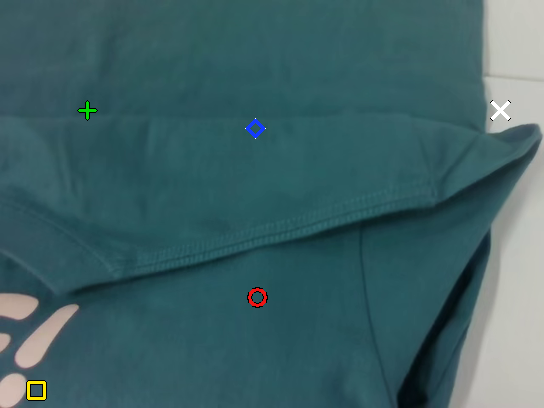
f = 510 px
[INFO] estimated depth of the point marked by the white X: 28.4 centimetres
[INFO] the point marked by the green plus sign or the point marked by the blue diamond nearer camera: The point marked by the blue diamond
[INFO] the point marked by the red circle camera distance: 21.9 centimetres
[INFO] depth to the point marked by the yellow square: 21.5 centimetres
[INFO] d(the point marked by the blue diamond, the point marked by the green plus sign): 11.2 centimetres
